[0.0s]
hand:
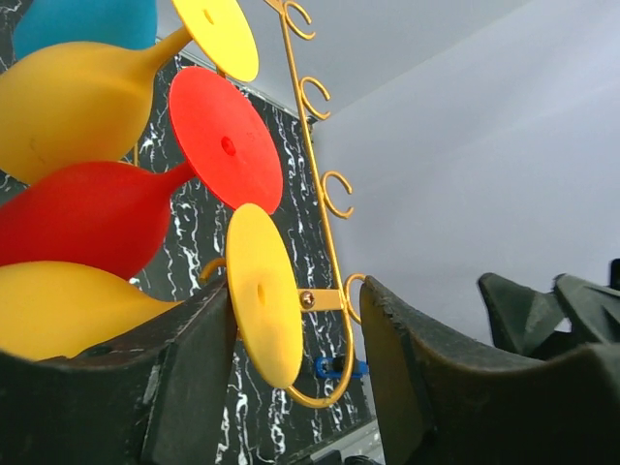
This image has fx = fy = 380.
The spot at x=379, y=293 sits 12.2 cm from the camera.
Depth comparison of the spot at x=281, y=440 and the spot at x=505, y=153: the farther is the spot at x=505, y=153.
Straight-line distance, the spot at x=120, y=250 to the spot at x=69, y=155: 7.8 cm.
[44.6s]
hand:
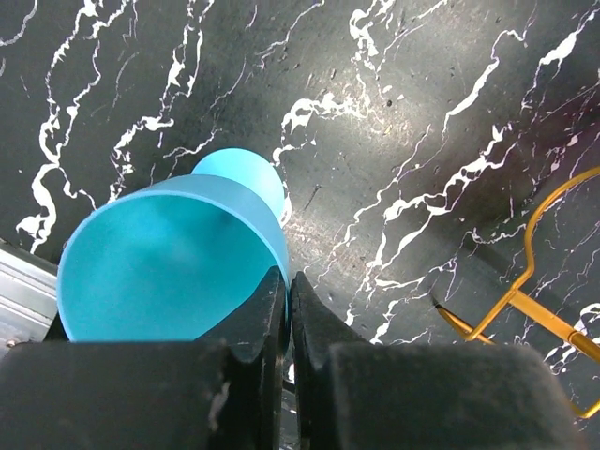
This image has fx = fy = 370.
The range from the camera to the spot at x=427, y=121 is 27.2 cm.
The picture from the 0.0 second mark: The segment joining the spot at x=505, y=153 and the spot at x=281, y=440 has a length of 63.9 cm.
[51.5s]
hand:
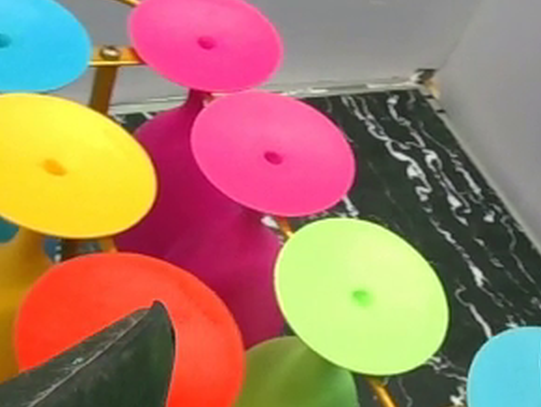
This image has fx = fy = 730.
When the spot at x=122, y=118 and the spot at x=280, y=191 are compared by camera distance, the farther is the spot at x=122, y=118.
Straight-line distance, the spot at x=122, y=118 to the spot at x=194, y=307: 56.5 cm.
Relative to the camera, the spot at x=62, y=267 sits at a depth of 25.1 cm.
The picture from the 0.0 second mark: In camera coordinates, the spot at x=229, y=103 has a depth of 18.8 cm.
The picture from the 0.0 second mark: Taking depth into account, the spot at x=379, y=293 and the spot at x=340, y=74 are 84.1 cm apart.
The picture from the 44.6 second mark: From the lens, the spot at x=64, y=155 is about 26.9 cm away.
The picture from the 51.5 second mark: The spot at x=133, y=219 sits 28.0 cm from the camera.
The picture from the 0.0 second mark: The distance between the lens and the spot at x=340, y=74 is 86.7 cm.
